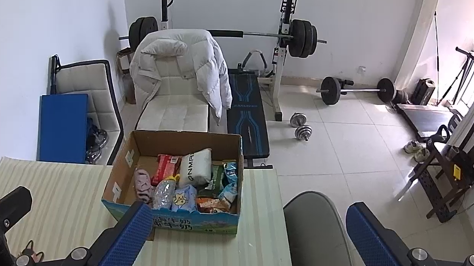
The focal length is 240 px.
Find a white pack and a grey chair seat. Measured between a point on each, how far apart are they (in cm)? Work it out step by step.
White pack: at (196, 165), depth ≈ 60.7 cm
Grey chair seat: at (318, 240), depth ≈ 49.3 cm
Gap in the image plane ≈ 34.4 cm
Depth gap = 60.7 - 49.3 = 11.4 cm
Total distance = sqrt(gap in the image plane^2 + depth gap^2) = sqrt(34.4^2 + 11.4^2) = 36.2 cm
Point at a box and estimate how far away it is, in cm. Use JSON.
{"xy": [139, 151], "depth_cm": 68.7}
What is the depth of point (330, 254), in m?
0.45
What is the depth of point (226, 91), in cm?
155.0
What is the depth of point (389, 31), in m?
1.99
